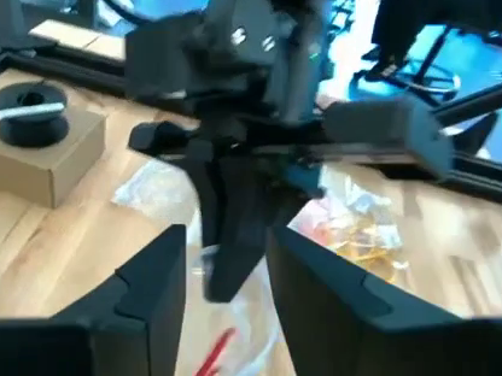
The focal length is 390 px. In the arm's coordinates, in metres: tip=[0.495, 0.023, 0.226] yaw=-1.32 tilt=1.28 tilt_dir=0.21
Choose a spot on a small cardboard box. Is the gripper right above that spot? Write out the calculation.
Small cardboard box: at (38, 174)
Where the gripper would land: below the image
Gap right in the image ≈ -0.133 m
Gap up in the image ≈ 0.212 m
Image right, in the arm's axes = (cos(yaw), sin(yaw)) = (cos(-1.32), sin(-1.32)) = (0.248, -0.969)
Image up, in the arm's axes = (-sin(yaw), cos(yaw)) = (0.969, 0.248)
Move = gap right * image right + gap up * image up = -0.133 * (0.248, -0.969) + 0.212 * (0.969, 0.248) = (0.172, 0.181) m
New position = tip + move = (0.495, 0.023) + (0.172, 0.181) = (0.667, 0.204) m
Length of the move = sqrt(0.172^2 + 0.181^2) = 0.250 m
Lined up (within 0.02 m)? 0.250 >= 0.02, so no
